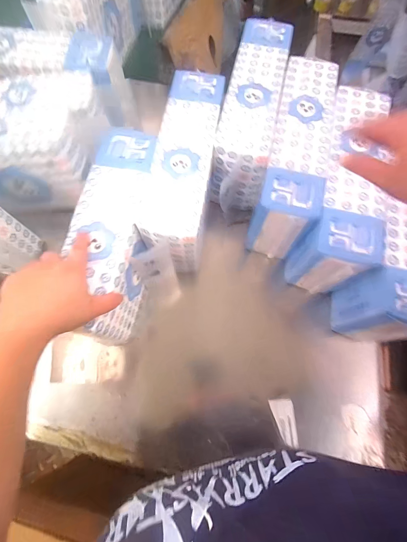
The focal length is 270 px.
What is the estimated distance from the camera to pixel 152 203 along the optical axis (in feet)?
1.290

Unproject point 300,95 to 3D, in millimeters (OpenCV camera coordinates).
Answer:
(163, -296, 457)

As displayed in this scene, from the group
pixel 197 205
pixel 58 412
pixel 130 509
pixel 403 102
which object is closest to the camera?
pixel 130 509

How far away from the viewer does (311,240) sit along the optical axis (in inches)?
15.82

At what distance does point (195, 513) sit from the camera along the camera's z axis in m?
0.200

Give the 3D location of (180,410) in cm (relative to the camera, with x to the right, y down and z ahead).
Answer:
(-6.4, 38.2, 74.4)

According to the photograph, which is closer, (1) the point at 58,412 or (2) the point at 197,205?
(2) the point at 197,205

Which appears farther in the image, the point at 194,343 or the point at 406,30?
the point at 406,30

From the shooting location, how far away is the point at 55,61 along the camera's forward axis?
482 mm

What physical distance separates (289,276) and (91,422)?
419mm

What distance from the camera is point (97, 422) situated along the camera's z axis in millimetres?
434

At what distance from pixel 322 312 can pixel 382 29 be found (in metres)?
1.592

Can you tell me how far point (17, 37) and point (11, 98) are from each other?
143mm

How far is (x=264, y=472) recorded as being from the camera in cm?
23.0

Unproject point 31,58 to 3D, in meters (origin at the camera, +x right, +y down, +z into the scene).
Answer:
(-0.307, -0.380, 0.484)

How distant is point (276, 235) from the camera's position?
0.444 metres

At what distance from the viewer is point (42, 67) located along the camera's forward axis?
47.9cm

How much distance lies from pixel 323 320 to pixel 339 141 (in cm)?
35.5

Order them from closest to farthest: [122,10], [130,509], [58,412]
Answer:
[130,509] → [58,412] → [122,10]

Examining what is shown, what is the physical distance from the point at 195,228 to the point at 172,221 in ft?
0.108

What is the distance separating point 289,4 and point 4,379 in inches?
94.19

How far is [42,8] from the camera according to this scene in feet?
1.585
